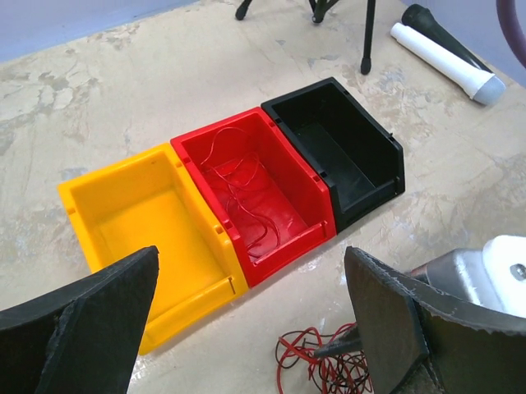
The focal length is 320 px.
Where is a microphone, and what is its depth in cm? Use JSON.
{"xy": [481, 85], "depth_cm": 54.2}
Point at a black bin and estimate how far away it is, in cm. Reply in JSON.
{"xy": [343, 144], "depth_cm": 46.9}
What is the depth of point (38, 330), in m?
0.068
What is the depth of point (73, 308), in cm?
8.1
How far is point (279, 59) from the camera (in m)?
0.563
